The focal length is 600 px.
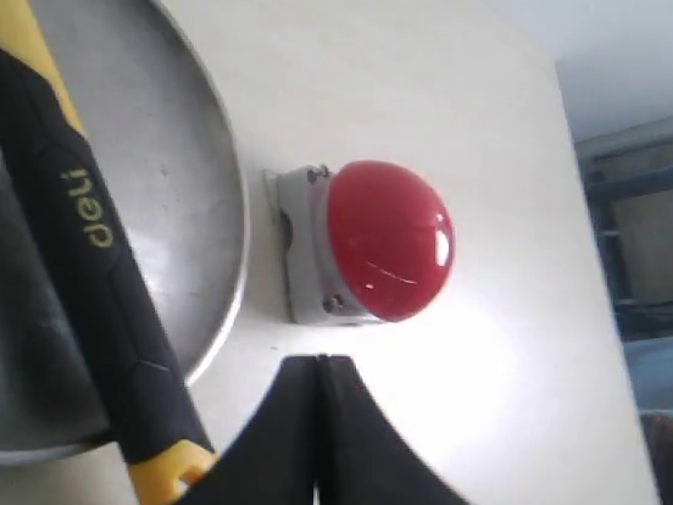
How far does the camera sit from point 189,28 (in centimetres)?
29.7

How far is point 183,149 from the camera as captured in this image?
10.83 inches

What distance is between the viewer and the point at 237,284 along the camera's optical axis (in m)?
0.27

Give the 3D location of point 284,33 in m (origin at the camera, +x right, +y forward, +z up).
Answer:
(-0.032, 0.364, 0.134)

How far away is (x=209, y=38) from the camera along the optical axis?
308mm

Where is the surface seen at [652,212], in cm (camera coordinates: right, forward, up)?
(181.9, 355.4, 23.0)

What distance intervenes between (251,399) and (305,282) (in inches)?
2.56

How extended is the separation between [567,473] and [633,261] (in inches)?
132.69

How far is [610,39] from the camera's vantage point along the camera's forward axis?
86.0cm

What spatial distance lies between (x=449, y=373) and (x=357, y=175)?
202 mm

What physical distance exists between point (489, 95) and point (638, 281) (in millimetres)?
3376

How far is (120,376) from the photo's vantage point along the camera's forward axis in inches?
7.68

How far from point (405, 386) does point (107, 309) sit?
249mm

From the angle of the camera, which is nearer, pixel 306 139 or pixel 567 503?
pixel 306 139

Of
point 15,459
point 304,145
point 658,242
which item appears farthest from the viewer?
point 658,242

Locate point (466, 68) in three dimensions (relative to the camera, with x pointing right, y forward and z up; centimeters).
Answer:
(12.9, 60.0, 18.3)

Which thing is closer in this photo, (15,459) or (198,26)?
(15,459)

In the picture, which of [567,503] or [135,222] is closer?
[135,222]

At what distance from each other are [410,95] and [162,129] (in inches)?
10.65

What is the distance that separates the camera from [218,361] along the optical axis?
0.28 m

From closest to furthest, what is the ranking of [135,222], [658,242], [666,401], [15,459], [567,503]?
[15,459] → [135,222] → [567,503] → [666,401] → [658,242]

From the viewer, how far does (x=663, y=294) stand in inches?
139.00

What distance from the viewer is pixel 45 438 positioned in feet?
0.65
